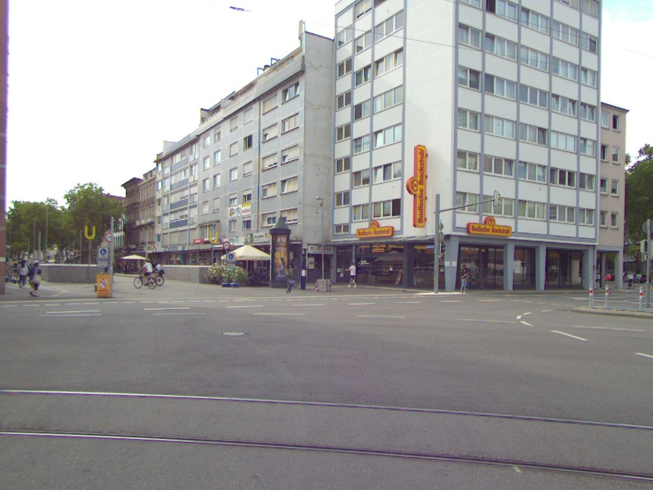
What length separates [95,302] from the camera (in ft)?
54.2

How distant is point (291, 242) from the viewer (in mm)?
46784

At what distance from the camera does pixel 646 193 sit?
84.2 metres

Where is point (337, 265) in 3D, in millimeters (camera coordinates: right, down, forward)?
(983, 1802, 47167)

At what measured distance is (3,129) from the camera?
2219 centimetres

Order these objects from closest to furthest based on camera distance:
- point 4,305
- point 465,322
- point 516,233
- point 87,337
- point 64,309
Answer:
point 87,337, point 465,322, point 64,309, point 4,305, point 516,233

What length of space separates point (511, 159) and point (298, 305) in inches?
1127

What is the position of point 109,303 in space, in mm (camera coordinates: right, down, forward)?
(-6998, 1804, 16037)

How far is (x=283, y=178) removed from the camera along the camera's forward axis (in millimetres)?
49113

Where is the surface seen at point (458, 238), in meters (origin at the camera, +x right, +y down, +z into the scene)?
(10.30, -0.49, 41.43)

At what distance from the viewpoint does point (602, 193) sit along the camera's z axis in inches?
1864

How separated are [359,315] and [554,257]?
45768 millimetres

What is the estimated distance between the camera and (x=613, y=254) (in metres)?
48.6

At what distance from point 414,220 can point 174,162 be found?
50438 millimetres

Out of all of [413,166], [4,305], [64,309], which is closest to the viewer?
[64,309]

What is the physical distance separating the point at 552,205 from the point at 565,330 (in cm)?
3439

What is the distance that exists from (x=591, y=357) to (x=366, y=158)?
36.0m

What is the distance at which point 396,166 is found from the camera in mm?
40667

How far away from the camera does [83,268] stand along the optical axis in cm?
4056

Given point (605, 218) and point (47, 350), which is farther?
point (605, 218)

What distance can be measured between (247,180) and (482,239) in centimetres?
2521

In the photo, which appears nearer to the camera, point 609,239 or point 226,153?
point 609,239

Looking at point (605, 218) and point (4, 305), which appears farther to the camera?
point (605, 218)
